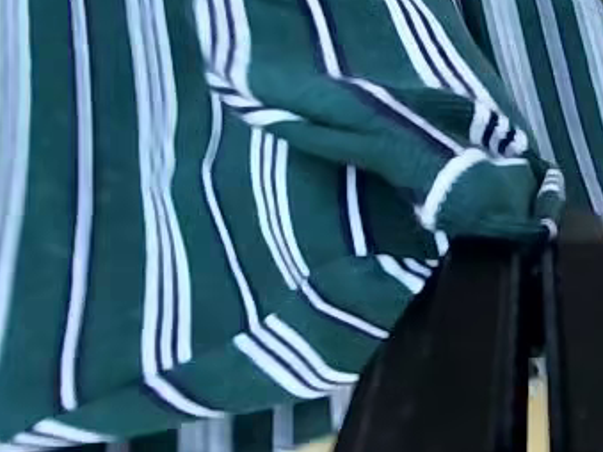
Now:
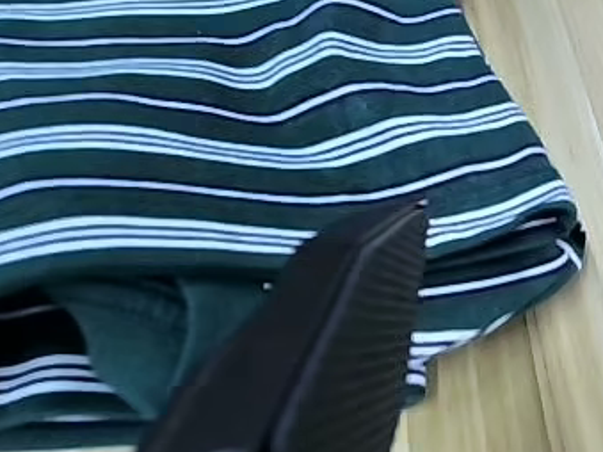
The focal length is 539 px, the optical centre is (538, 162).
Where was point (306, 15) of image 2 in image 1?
moved
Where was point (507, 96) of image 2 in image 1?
moved
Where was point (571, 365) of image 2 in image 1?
hidden
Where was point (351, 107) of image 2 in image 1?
moved
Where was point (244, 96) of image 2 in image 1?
moved
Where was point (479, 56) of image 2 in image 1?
moved
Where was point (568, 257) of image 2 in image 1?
moved
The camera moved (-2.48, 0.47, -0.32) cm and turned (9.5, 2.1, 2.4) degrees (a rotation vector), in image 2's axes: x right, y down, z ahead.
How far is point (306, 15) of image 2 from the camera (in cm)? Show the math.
Match in image 1: it moved, so can't triangulate
Estimated depth ≈ 20.4 cm
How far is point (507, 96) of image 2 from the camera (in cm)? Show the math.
Match in image 1: it moved, so can't triangulate
Estimated depth ≈ 20.8 cm
